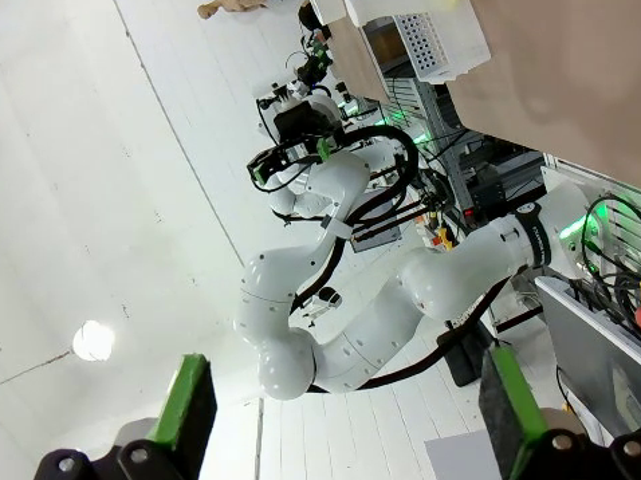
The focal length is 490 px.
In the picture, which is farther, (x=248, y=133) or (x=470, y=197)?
(x=248, y=133)

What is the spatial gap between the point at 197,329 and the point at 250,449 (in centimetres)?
199.8

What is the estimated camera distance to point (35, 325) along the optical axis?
4.540 meters

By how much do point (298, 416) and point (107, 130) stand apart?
120.25 inches

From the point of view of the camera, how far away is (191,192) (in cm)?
451.4

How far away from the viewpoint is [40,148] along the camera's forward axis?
13.566ft

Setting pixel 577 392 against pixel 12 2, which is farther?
pixel 12 2

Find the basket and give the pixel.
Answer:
(428, 28)

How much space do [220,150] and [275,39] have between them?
45.27 inches

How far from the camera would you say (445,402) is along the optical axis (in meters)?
3.039

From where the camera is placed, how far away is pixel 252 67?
13.787ft

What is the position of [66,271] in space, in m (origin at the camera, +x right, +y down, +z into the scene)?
(-2.634, 0.335, 4.567)

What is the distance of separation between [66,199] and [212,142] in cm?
158.5

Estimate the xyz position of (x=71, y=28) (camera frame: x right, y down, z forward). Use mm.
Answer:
(-2322, -1949, 3811)

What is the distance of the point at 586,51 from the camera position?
17.58 inches

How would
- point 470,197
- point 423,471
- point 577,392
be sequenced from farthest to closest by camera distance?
point 423,471
point 470,197
point 577,392

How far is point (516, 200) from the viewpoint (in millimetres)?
2116

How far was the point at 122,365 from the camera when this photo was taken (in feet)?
16.315
